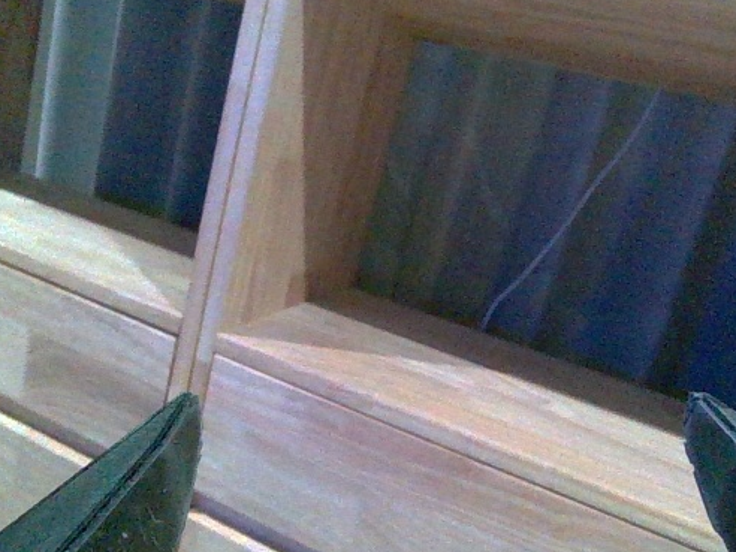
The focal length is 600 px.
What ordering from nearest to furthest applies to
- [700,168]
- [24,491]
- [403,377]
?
[403,377] < [24,491] < [700,168]

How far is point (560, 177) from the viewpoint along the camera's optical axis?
30.69 inches

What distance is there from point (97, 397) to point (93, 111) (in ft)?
2.049

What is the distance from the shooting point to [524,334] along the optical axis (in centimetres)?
80.7

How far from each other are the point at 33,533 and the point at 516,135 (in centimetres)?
79.7

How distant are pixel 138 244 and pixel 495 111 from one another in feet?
1.611

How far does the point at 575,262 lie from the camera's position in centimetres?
78.0

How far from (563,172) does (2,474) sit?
0.735 metres

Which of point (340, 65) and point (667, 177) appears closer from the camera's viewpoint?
point (340, 65)

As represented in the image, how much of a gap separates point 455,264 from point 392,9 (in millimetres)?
380

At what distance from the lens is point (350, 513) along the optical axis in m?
0.470

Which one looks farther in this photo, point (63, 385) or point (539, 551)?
point (63, 385)

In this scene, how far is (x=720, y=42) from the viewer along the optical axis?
39.0 centimetres

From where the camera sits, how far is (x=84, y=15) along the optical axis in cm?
98.5

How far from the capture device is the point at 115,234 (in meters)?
0.735

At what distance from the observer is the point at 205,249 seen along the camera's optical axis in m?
0.496

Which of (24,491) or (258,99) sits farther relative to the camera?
(24,491)

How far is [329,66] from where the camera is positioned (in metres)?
0.528

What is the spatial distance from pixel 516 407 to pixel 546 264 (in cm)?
32.7

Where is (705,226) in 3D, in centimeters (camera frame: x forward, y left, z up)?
(71.9, -41.8, 6.1)

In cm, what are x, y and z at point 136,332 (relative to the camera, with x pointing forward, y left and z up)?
(53.5, 20.5, -5.1)

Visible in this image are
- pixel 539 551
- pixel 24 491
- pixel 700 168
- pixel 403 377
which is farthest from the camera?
pixel 700 168

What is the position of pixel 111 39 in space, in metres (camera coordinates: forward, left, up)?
(0.974, 0.414, 0.382)
